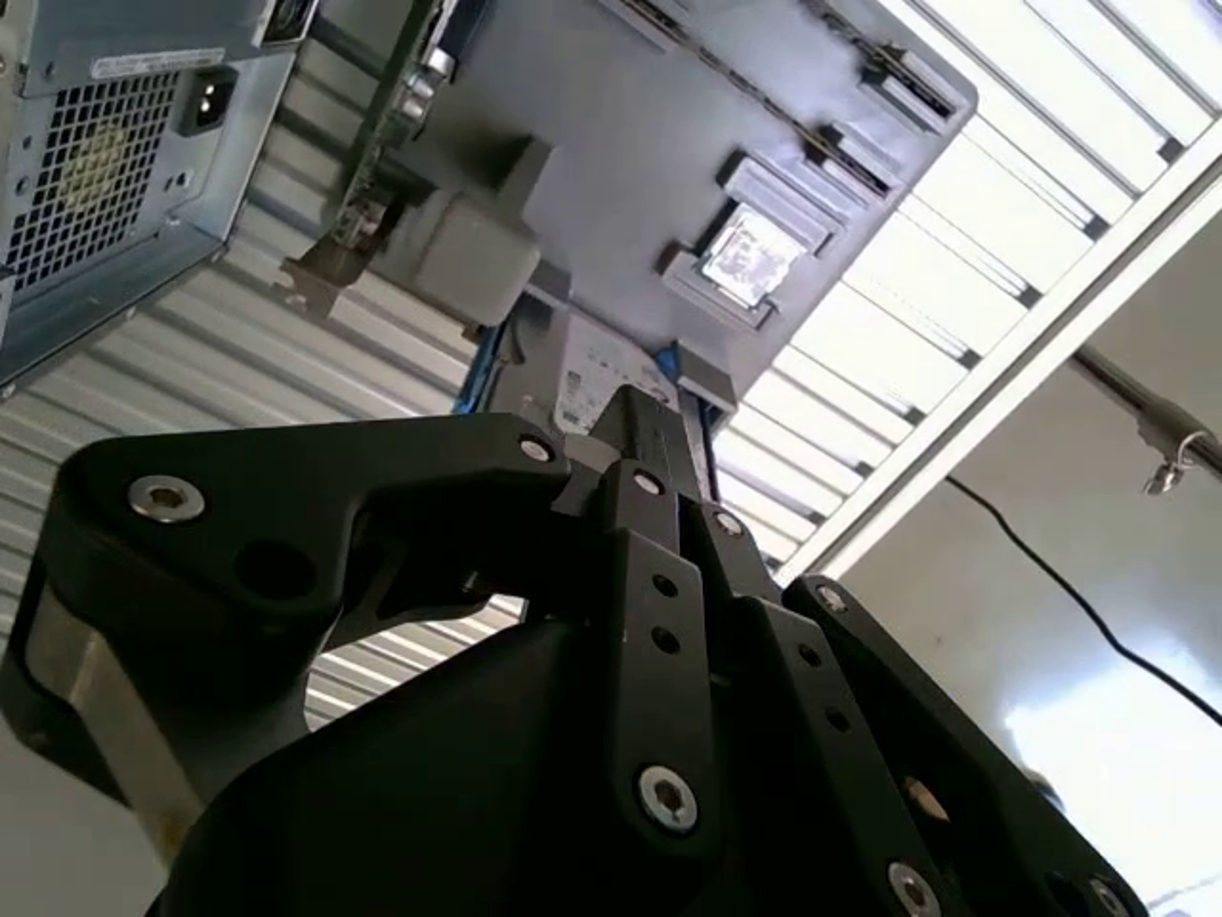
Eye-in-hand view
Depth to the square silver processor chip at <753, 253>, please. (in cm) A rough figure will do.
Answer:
around 34 centimetres
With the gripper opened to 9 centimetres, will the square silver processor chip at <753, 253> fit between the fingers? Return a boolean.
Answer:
true
